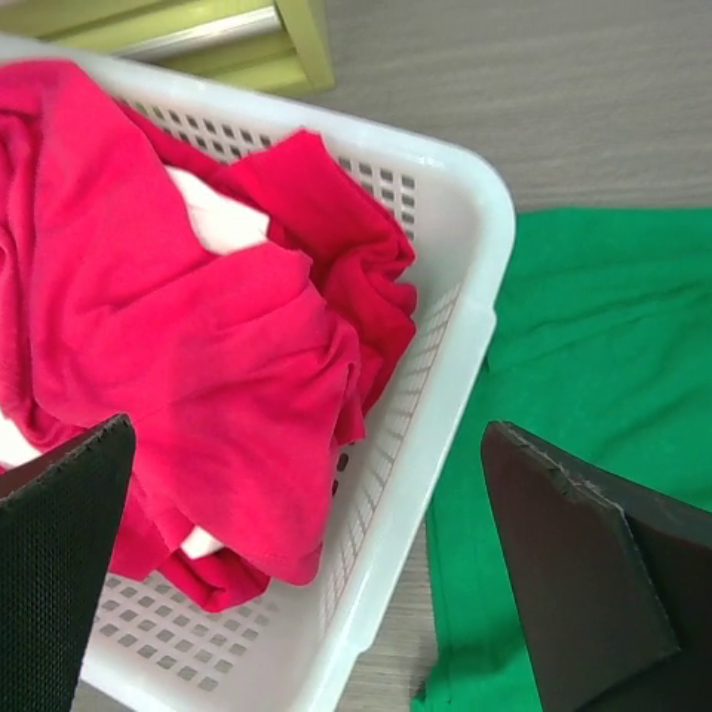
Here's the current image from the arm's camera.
Horizontally, the white basket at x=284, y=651 is offset from the gripper to the left.
The lateral offset of the green cloth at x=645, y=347 from the gripper fingertips is 17.4 cm right.
The camera is separated from the green cloth by 30.7 cm.
